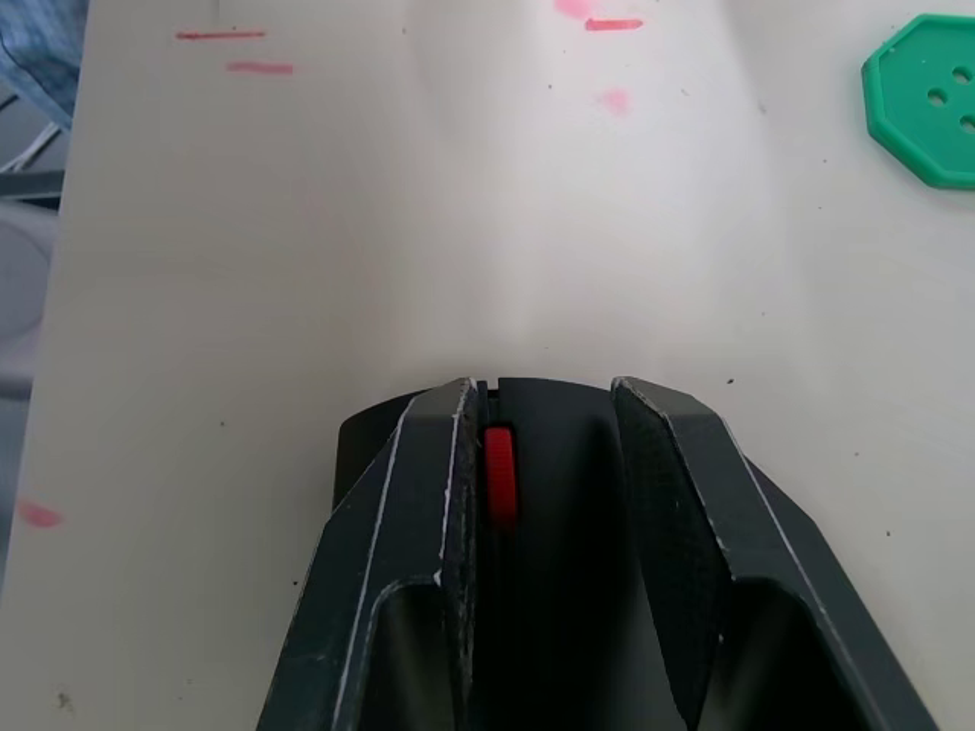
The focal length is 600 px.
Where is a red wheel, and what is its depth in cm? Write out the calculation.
Pixel: (498, 471)
Edges: (498, 426), (502, 527)
Size in pixels = sqrt((502 - 498)^2 + (527 - 426)^2) = 101 px
Actual size ≈ 1.6 cm
Distance from the camera = focal length * actual size / size in pixels = 600 * 1.6 / 101 = 9.5 cm
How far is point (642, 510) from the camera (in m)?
0.084
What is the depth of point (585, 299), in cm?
12.4
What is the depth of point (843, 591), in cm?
5.8
